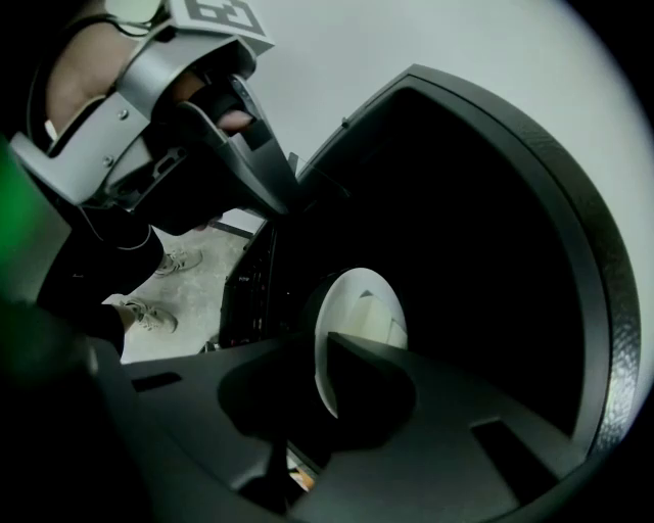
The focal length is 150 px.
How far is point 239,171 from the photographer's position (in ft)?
0.239

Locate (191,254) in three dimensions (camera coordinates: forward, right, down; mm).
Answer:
(718, -769, -27)

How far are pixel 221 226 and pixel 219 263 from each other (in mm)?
230

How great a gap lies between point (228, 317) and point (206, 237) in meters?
0.500

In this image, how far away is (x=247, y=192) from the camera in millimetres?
89

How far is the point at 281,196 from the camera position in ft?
0.329

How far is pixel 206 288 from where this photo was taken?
0.717 m

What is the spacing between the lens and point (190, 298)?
65.5 centimetres

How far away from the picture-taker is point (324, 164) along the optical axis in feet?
0.598

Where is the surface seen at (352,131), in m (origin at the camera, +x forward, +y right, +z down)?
(0.141, 0.029, -0.142)

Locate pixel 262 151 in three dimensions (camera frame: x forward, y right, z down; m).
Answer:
(0.073, -0.036, -0.061)

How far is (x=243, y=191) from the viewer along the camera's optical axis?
8.8 centimetres

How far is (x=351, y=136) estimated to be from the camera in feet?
0.477

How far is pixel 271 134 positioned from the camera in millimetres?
72
